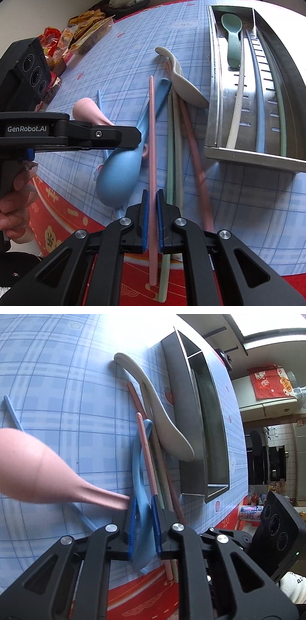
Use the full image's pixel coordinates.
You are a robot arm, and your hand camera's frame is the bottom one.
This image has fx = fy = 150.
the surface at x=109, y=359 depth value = 123 mm
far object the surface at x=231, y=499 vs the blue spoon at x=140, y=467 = The surface at x=231, y=499
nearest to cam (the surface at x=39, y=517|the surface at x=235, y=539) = The surface at x=39, y=517
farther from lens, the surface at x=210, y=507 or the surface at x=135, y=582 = The surface at x=210, y=507
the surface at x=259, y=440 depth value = 1106 mm
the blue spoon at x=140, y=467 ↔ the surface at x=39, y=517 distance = 99 mm
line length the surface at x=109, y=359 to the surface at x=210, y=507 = 286 mm
